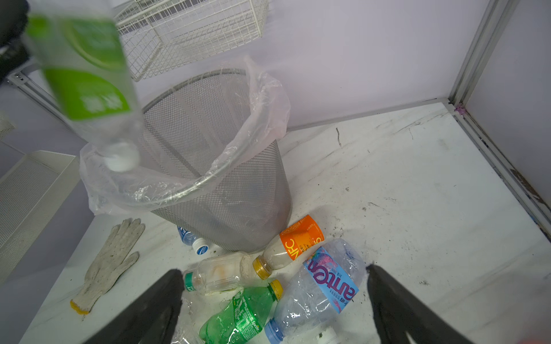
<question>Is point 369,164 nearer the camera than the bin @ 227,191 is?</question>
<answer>no</answer>
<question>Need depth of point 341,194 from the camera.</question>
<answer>~45.1 cm</answer>
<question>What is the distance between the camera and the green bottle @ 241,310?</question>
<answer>~33.2 cm</answer>
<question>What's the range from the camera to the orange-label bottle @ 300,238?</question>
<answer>~36.6 cm</answer>
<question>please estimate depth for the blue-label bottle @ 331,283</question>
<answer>~31.5 cm</answer>
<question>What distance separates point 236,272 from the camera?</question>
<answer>~37.0 cm</answer>
